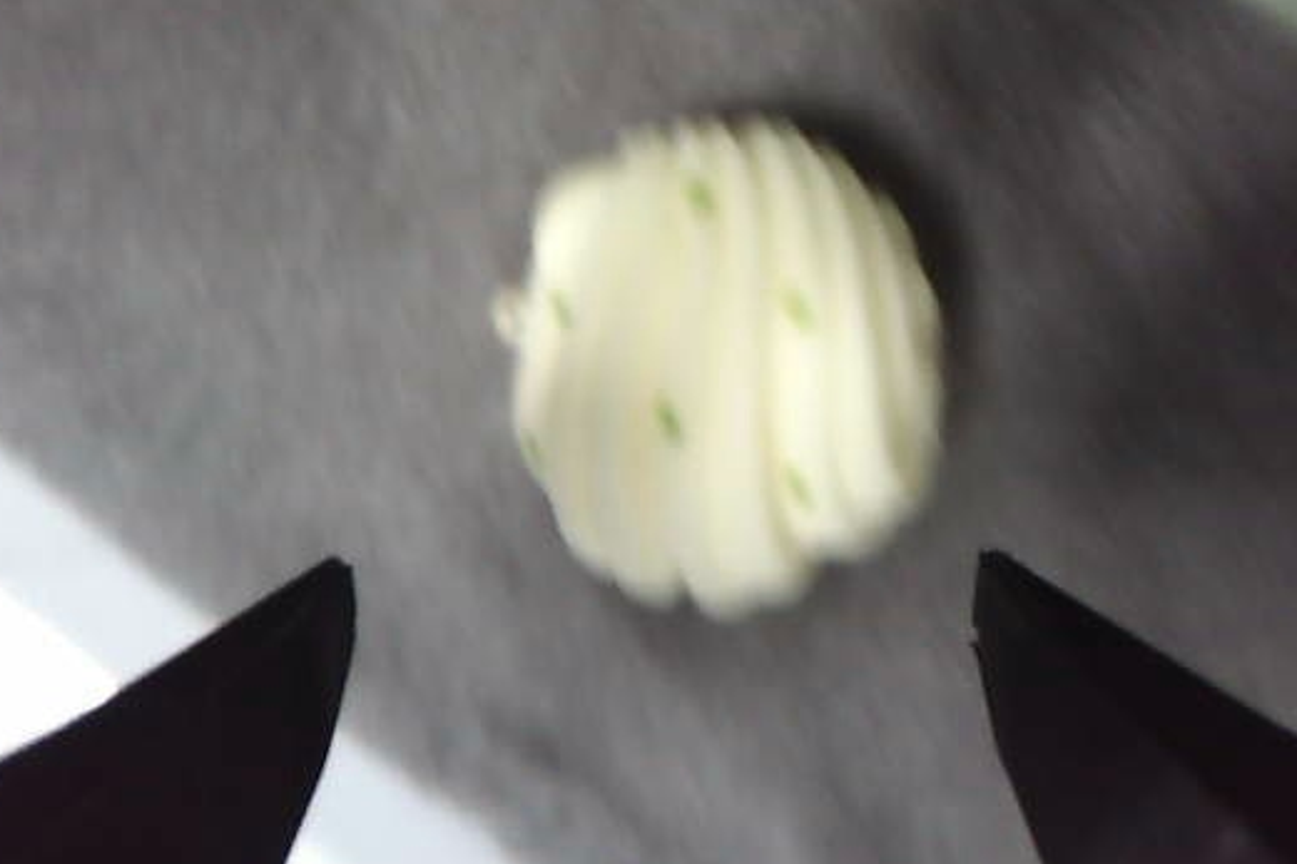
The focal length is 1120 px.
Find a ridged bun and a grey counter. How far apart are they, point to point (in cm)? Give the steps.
Ridged bun: at (728, 367), depth ≈ 12.8 cm
Grey counter: at (220, 58), depth ≈ 15.7 cm
Difference across the image ≈ 8.1 cm
Depth difference = 15.7 − 12.8 = 2.9 cm
Straight-line distance = √(difference across the image² + depth difference²) = √(8.1² + 2.9²) = 8.6 cm
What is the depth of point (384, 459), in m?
0.162
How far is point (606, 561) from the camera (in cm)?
13.8
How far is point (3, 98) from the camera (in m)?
0.161
